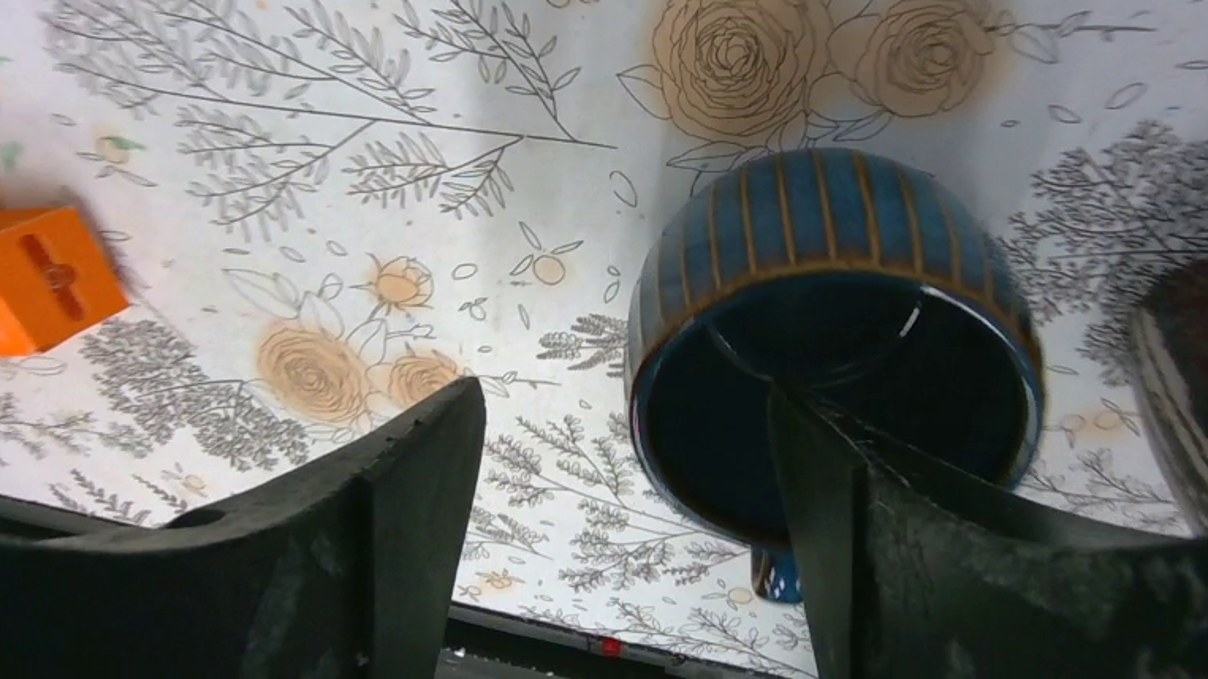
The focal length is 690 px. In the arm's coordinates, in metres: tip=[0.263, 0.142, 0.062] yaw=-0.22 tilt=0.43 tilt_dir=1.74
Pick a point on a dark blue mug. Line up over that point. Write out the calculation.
Dark blue mug: at (754, 292)
Where the gripper would land: (624, 391)
Gap right in the image ≈ 0.025 m
Gap up in the image ≈ 0.033 m
Image right, in the arm's axes = (cos(yaw), sin(yaw)) = (cos(-0.22), sin(-0.22)) = (0.976, -0.218)
Image up, in the arm's axes = (-sin(yaw), cos(yaw)) = (0.218, 0.976)
Move = gap right * image right + gap up * image up = 0.025 * (0.976, -0.218) + 0.033 * (0.218, 0.976) = (0.032, 0.027) m
Goal = tip + move = (0.263, 0.142) + (0.032, 0.027) = (0.295, 0.169) m
Length of the move = sqrt(0.032^2 + 0.027^2) = 0.042 m
Lined up before the move (within 0.02 m)? 0.042 >= 0.02, so no
